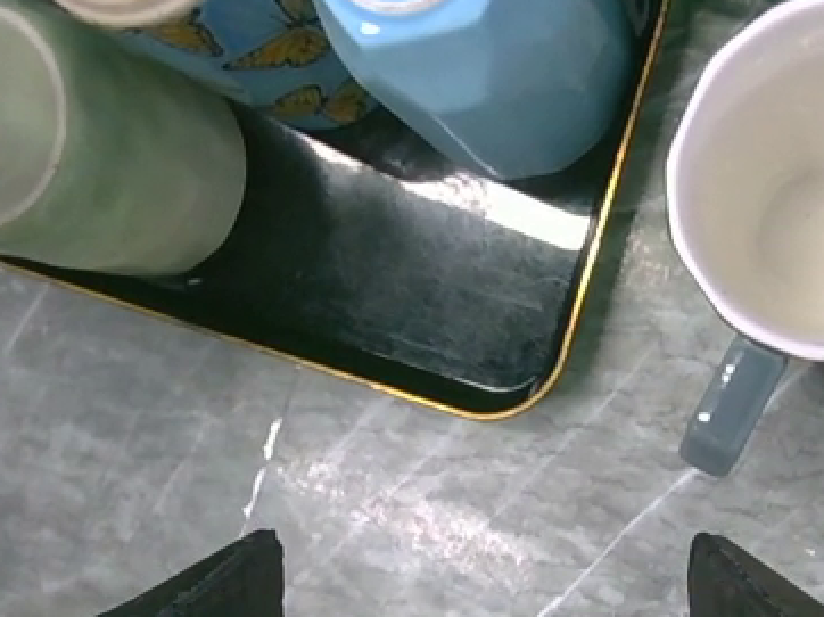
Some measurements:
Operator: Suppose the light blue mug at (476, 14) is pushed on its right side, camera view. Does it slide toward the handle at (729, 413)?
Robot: no
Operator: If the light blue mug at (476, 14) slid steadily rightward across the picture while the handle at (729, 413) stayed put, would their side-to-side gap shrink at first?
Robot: yes
